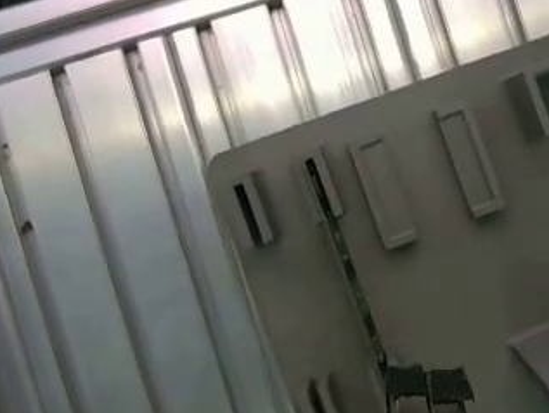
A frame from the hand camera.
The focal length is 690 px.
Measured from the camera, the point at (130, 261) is 380 mm away.
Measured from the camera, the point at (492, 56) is 342 mm away.
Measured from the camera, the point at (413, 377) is 156 mm away.
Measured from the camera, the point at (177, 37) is 368 mm away.
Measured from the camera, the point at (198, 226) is 374 mm away.
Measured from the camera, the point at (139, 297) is 380 mm away.
